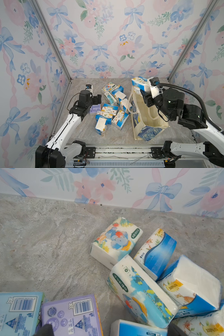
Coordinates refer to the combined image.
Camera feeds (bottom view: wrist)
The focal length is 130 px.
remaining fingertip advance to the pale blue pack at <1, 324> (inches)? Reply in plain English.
Along the gripper's pointing direction, the pale blue pack at <1, 324> lies ahead of the fingertips by 2.8 in.
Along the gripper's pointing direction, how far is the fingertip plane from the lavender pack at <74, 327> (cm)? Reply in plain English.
Depth-wise, along the approach, the lavender pack at <74, 327> lies in front of the fingers by 8.4 cm.
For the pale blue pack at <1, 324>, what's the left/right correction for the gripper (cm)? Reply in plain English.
Lining my fingers up with the pale blue pack at <1, 324> takes a sideways move of 16.9 cm left.
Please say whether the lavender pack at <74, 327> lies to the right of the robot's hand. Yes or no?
no
